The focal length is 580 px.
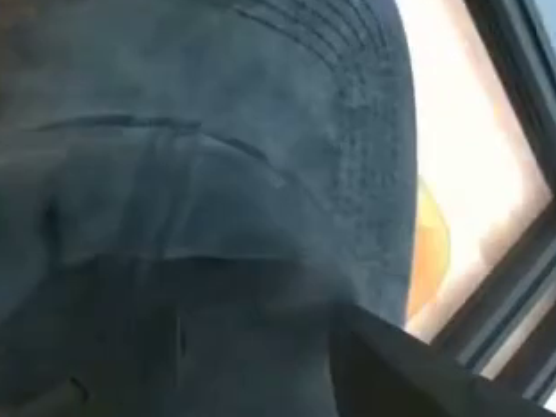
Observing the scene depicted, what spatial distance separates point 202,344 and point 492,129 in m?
0.259

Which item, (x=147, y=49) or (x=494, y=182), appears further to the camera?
(x=494, y=182)

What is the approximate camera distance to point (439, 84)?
0.307m

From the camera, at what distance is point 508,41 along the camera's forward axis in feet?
1.027

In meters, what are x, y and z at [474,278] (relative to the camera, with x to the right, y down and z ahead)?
(0.106, 0.039, 0.332)

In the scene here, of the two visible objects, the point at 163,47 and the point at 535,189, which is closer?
the point at 163,47

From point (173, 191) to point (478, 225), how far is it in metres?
0.255

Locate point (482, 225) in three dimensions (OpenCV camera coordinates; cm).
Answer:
(11.0, 1.0, 33.2)

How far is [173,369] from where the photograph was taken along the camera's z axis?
86mm

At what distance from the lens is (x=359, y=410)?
0.091 m

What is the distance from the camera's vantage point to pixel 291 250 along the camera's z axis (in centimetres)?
11.4

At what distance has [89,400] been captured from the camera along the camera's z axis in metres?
0.064

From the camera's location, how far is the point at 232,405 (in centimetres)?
12.2

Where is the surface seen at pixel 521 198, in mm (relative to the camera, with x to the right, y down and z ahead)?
(136, -5, 347)

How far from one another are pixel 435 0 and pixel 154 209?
0.239m

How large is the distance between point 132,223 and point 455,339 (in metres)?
0.249

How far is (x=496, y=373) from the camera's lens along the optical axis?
0.331 meters

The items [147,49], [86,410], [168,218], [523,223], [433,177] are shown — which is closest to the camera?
[86,410]

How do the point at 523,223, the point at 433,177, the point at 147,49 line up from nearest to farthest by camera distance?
the point at 147,49
the point at 433,177
the point at 523,223

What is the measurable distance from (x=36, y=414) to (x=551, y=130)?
33.0 cm

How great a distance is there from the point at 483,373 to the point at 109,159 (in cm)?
27.9

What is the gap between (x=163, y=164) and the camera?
0.111m

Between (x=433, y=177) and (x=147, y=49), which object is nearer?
(x=147, y=49)
